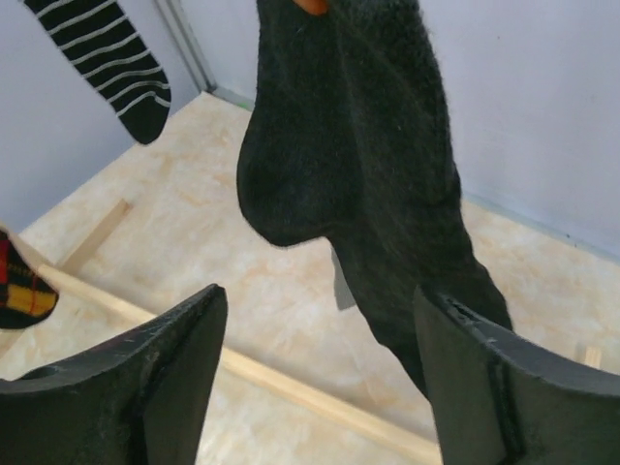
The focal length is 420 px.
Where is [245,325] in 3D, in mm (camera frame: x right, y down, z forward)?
(-69, 102, 459)

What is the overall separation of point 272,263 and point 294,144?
36.3 cm

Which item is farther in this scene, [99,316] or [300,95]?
[99,316]

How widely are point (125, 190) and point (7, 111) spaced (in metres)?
0.190

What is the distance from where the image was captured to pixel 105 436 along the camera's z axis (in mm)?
70

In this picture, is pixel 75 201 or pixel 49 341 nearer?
pixel 49 341

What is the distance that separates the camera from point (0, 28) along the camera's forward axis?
0.572 m

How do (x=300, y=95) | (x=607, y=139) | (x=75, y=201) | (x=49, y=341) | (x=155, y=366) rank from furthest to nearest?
1. (x=75, y=201)
2. (x=49, y=341)
3. (x=607, y=139)
4. (x=300, y=95)
5. (x=155, y=366)

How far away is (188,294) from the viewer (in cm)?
50.4

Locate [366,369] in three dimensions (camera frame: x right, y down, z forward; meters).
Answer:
(0.055, 0.132, 0.400)

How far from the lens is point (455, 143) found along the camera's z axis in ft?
1.574

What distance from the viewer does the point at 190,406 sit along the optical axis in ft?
0.370

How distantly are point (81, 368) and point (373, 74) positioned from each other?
92 millimetres

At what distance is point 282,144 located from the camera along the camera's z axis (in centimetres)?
14.9

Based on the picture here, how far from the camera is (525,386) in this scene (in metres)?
0.068

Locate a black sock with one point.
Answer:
(357, 166)

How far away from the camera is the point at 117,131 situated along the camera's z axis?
74.3 centimetres

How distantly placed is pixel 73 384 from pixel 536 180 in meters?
0.467
